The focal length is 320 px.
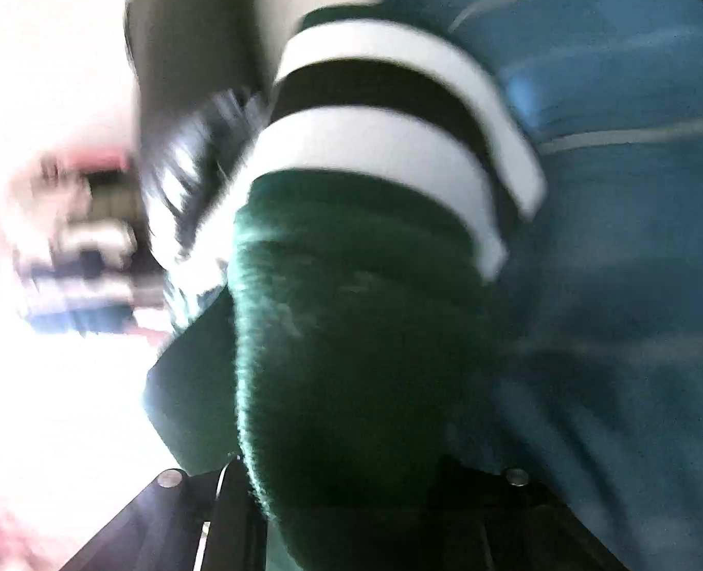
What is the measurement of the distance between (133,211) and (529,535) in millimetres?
1810

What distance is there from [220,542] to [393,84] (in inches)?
4.75

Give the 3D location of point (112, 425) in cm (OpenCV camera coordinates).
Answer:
(-154.8, 86.6, 146.0)

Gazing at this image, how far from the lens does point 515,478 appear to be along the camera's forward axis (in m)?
0.067

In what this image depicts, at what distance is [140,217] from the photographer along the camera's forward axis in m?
1.370

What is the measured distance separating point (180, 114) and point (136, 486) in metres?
2.339

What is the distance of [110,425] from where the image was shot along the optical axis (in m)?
1.450

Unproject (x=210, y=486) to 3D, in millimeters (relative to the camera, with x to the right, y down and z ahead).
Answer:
(-43, 59, 73)

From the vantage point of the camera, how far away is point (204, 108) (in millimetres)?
196

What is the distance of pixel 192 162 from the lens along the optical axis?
0.730ft

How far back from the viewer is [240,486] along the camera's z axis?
0.232 feet

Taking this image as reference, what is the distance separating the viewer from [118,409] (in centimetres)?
151.5

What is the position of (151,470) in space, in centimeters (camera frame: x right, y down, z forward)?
(-137.5, 123.0, 156.1)

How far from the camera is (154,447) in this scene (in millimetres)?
1625

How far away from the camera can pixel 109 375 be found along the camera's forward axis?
4.949ft
